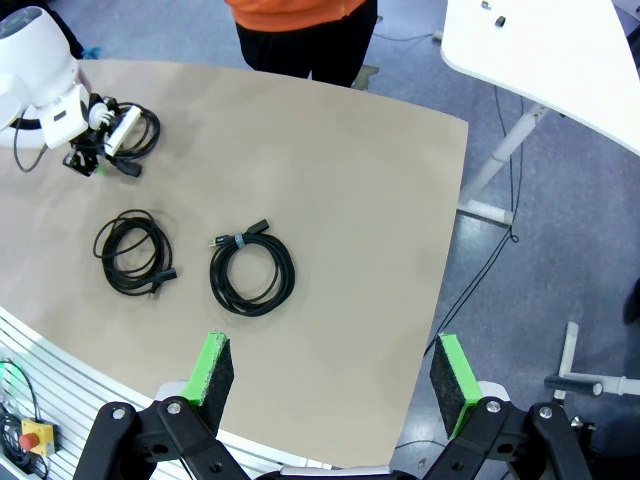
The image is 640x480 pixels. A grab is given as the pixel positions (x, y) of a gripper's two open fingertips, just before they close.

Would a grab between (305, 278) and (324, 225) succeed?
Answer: No

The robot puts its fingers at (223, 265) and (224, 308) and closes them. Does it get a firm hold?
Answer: No

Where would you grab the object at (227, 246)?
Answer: [[204, 295], [243, 278]]

